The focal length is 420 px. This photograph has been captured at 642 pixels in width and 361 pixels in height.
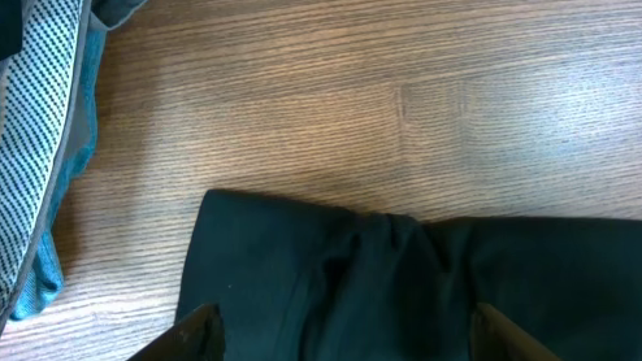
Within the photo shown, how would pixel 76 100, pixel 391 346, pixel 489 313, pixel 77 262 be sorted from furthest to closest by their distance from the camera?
1. pixel 391 346
2. pixel 77 262
3. pixel 76 100
4. pixel 489 313

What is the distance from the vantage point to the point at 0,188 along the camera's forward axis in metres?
0.145

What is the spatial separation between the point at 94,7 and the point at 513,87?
20.3 centimetres

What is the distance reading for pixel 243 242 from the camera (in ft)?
0.706

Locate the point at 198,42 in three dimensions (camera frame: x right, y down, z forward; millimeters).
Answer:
(-57, -64, 199)

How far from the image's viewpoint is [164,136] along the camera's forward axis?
203 millimetres

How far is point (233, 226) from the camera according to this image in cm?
21.3

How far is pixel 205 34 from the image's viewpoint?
19.9 centimetres

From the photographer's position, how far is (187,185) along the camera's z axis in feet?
0.683

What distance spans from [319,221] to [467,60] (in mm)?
117

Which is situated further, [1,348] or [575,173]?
[575,173]

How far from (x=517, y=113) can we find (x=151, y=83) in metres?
0.193

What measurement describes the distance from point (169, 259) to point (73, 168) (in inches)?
2.36

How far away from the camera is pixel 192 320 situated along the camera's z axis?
0.084 m

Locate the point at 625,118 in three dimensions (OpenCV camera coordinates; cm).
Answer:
(18.7, -3.8, 24.4)

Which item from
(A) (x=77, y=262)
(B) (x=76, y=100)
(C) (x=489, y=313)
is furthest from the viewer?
(A) (x=77, y=262)

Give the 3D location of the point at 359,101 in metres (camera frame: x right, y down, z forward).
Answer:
(0.020, -0.040, 0.216)

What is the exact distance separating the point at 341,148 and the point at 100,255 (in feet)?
0.413

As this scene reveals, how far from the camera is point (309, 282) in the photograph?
0.725 ft

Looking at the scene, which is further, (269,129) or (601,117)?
(601,117)

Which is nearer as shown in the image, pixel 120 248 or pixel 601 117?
pixel 120 248

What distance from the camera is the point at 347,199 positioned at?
22.2cm

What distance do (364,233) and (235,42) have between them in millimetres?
114
